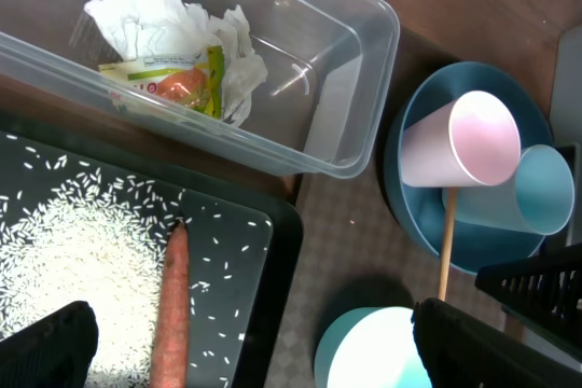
teleop check: sideways distance from claw to the light-blue cup seen at 541,195?
a. right by 265 mm b. left by 265 mm
-> a
teleop check: sideways distance from claw to the pink cup seen at 461,143?
a. right by 172 mm b. left by 172 mm
-> a
Along the approach direction, how far is the light-blue cup seen at 541,195 past the fingertips?
a. 214 mm b. 454 mm c. 962 mm
-> a
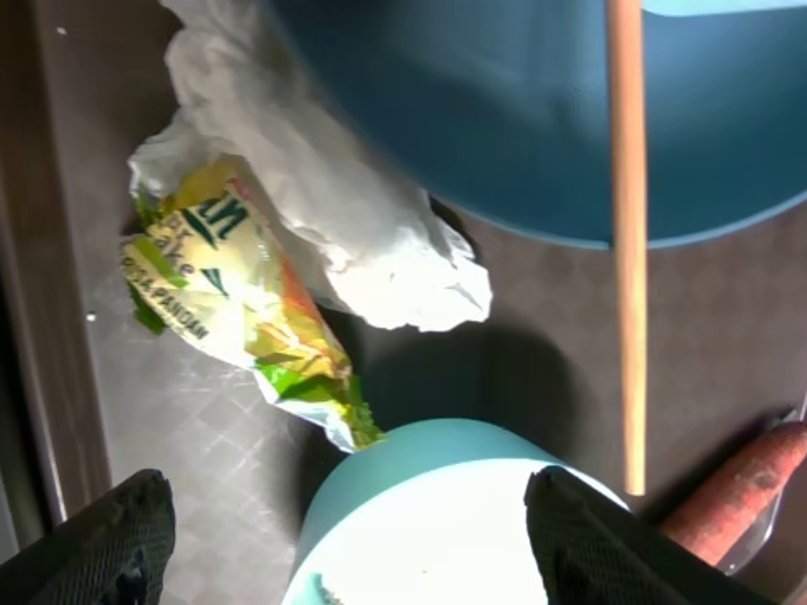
teleop check: sideways distance from claw to the carrot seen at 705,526?
a. left by 140 mm b. right by 140 mm
-> b
teleop check: sideways distance from claw to the light-blue cup seen at 436,451?
a. right by 27 mm b. left by 27 mm
-> a
Along the approach direction, how far is the light-blue cup seen at 436,451 past the fingertips?
a. 53 mm b. 116 mm
-> a
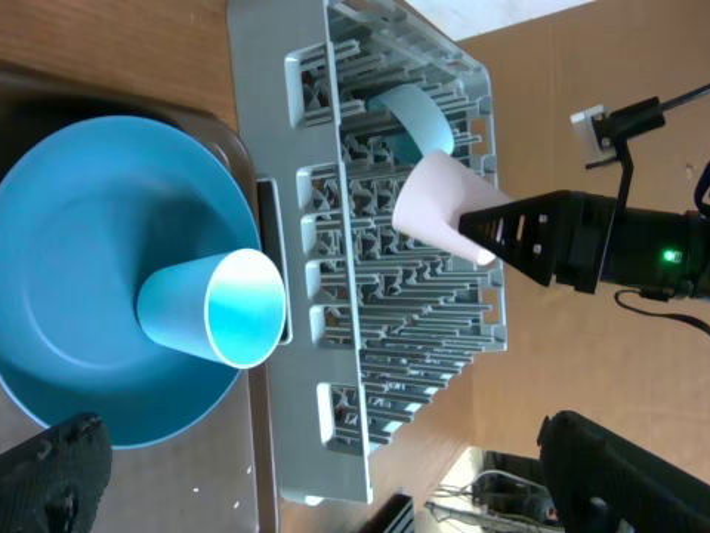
teleop check: sideways distance from claw to the blue plate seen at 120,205?
a. right by 140 mm b. left by 140 mm
-> b
Along the approach direction, how far is the blue plate past the fingertips?
a. 246 mm b. 171 mm c. 354 mm
-> a
